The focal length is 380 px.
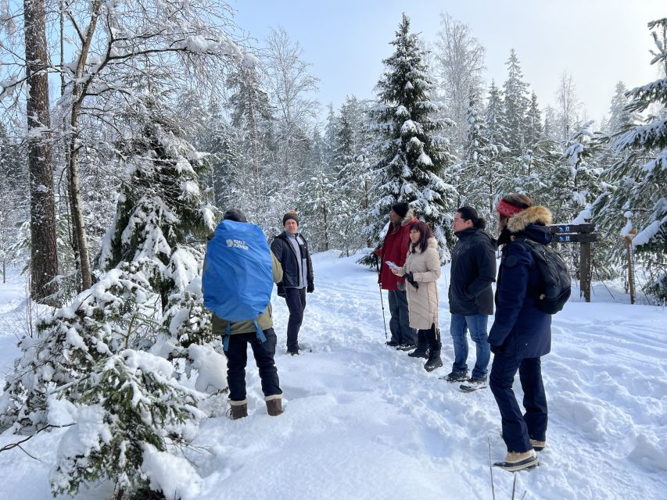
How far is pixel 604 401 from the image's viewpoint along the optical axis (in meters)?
3.66

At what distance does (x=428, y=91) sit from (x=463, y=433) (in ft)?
45.1

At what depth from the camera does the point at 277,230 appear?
25.3 meters

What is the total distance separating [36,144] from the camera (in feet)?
13.9

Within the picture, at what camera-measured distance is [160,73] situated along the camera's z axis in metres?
4.50

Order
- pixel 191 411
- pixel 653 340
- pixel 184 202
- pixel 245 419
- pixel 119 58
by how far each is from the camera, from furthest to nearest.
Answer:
pixel 184 202
pixel 653 340
pixel 119 58
pixel 245 419
pixel 191 411

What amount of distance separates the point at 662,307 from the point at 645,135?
330 centimetres

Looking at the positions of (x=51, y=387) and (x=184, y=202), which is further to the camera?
(x=184, y=202)

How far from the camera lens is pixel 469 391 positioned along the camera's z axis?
13.1 feet

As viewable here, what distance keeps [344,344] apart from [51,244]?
650 centimetres

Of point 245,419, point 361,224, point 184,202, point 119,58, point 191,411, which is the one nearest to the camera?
point 191,411

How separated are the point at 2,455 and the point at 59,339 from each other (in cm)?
89

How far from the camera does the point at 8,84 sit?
414cm

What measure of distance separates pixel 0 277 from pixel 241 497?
124ft

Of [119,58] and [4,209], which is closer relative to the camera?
[119,58]

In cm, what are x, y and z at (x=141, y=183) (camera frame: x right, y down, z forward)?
(-312, -109, 620)

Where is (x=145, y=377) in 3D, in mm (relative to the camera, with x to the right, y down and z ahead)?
(-1207, 819, 2439)

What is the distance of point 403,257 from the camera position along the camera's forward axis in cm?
558

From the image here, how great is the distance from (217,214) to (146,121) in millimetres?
2571

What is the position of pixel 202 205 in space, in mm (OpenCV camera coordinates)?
(-2343, -793, 6836)

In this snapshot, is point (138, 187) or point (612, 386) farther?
point (138, 187)

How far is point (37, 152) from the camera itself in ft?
24.0

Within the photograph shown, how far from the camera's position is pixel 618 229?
912 centimetres
